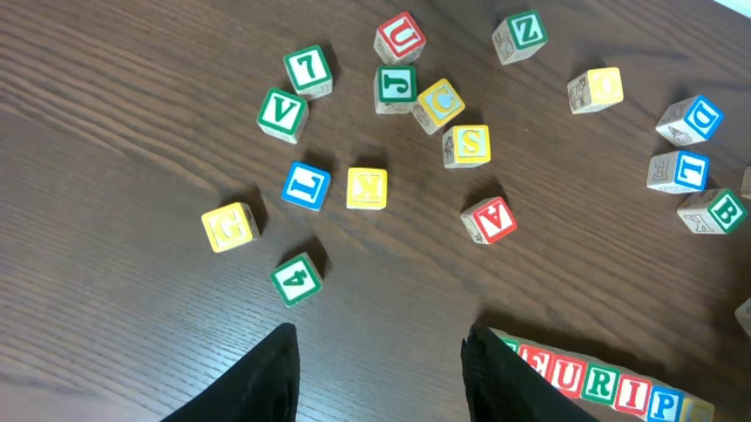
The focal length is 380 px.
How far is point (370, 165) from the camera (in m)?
0.326
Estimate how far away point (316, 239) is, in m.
0.318
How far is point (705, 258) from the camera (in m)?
0.357
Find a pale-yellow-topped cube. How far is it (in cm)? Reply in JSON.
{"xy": [230, 227], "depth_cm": 28.1}
